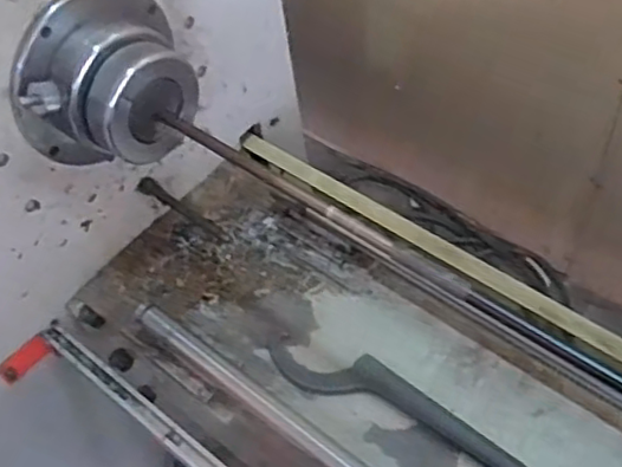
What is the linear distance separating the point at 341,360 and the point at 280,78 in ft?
1.351

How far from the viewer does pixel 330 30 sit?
1.549 meters

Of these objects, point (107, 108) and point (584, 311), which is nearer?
point (107, 108)

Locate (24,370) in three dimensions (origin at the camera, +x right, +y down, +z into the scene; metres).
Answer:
(-0.351, 0.168, 0.902)

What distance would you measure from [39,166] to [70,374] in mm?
324

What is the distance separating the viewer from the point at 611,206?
1.492m

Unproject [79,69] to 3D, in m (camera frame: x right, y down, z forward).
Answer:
(-0.216, -0.154, 0.696)

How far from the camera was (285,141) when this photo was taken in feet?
3.612

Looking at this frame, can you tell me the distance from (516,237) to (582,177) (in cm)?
21.9

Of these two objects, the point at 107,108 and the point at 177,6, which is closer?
the point at 107,108

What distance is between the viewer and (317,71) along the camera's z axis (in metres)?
1.603

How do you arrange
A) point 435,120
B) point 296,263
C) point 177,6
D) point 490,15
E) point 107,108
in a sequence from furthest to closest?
point 435,120, point 490,15, point 296,263, point 177,6, point 107,108

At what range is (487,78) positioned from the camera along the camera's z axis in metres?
1.499

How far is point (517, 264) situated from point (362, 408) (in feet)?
3.076

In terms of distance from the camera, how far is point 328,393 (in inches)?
31.64

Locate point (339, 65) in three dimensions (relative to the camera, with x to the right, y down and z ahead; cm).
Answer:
(6.2, -35.8, 158.4)

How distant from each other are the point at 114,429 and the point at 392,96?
35.40 inches

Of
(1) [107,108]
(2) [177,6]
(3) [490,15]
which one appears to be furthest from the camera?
(3) [490,15]

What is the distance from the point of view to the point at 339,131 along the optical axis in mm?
1693

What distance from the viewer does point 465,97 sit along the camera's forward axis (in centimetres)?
153.6

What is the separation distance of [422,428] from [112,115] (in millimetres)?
444

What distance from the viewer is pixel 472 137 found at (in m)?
1.586

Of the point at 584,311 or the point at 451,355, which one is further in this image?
the point at 584,311
